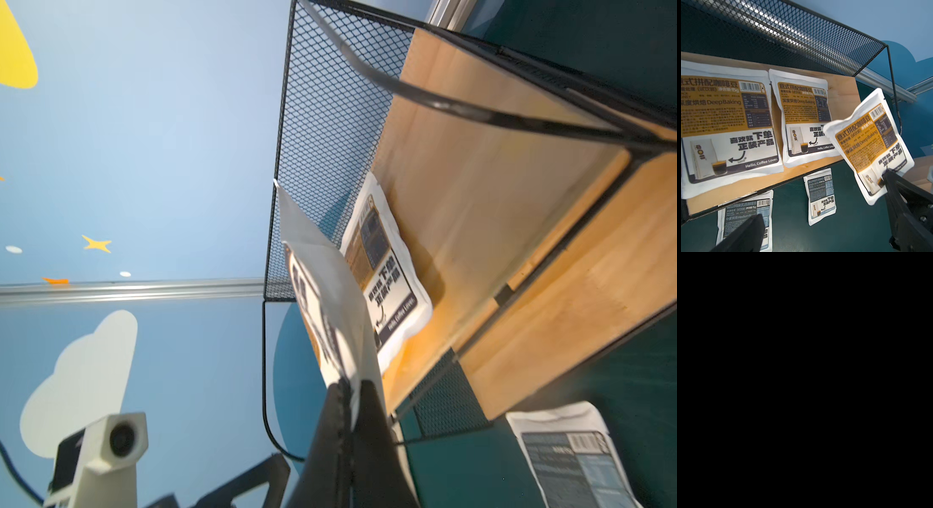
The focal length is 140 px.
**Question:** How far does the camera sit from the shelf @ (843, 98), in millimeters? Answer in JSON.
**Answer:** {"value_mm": 265}

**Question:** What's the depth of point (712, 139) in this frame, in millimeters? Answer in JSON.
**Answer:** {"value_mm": 154}

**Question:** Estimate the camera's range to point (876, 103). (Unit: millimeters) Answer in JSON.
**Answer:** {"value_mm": 164}

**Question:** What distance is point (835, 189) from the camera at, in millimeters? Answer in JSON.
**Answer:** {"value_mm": 405}

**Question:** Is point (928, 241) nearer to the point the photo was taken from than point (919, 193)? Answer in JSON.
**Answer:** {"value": true}

